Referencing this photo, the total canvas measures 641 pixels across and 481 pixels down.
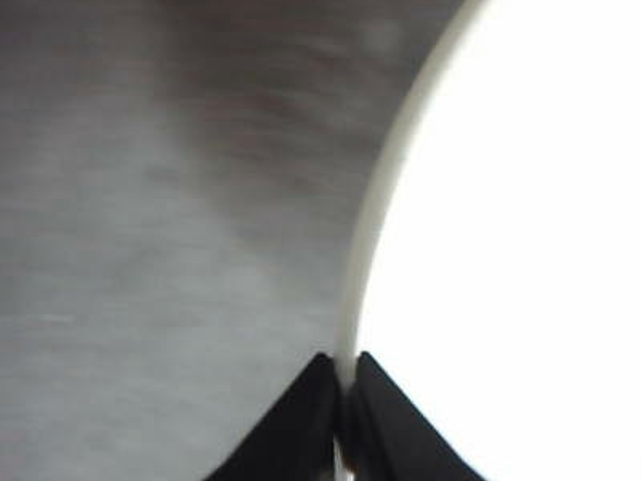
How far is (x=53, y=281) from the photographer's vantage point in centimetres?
20.9

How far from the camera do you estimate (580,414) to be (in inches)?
6.49

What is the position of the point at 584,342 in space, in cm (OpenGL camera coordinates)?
(5.6, -2.2, -15.6)

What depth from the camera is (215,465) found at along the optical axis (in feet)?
0.841

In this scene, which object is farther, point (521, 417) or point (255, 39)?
point (255, 39)

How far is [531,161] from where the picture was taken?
0.128 m

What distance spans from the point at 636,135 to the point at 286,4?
0.393 feet

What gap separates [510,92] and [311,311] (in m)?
0.151

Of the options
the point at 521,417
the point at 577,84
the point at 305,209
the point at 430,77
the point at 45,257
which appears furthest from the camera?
the point at 305,209

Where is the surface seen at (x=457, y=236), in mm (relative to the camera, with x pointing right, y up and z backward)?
(24, 1, -125)

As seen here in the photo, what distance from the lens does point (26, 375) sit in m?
0.213

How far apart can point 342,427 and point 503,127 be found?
56mm

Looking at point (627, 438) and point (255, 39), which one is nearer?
point (627, 438)

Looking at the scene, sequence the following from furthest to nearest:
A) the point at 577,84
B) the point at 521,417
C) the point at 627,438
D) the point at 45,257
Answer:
the point at 45,257 > the point at 627,438 > the point at 521,417 > the point at 577,84

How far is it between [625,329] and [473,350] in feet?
0.155

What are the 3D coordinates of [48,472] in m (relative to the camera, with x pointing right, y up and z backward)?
(-0.081, -0.069, -0.225)

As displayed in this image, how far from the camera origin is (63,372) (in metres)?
0.218

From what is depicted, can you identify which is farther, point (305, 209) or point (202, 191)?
point (305, 209)

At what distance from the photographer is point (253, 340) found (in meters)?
0.250

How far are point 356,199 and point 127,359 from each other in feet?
0.302

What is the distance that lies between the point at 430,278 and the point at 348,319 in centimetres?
2.8

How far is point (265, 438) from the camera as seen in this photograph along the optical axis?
0.095 metres

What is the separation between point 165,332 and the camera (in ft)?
0.760
